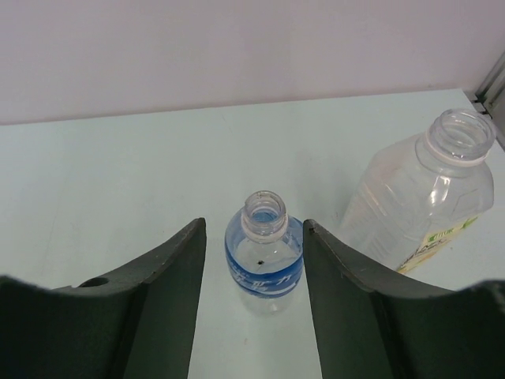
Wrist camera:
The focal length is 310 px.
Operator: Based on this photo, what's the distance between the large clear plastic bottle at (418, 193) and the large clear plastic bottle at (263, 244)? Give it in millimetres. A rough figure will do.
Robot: 118
